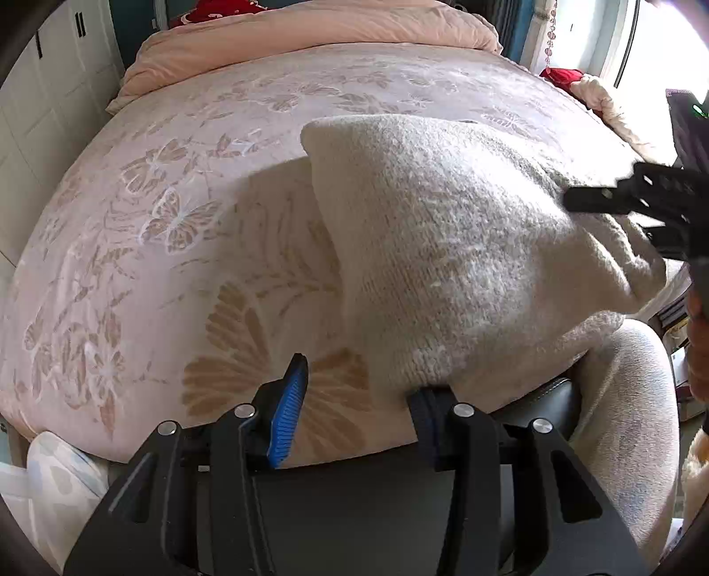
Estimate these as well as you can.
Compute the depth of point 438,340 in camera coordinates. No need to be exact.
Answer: 10 cm
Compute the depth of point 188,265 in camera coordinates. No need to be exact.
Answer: 20 cm
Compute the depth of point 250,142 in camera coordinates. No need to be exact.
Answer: 29 cm
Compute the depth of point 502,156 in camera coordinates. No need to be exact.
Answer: 16 cm
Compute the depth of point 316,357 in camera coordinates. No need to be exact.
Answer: 17 cm
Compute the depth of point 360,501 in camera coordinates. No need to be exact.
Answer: 13 cm
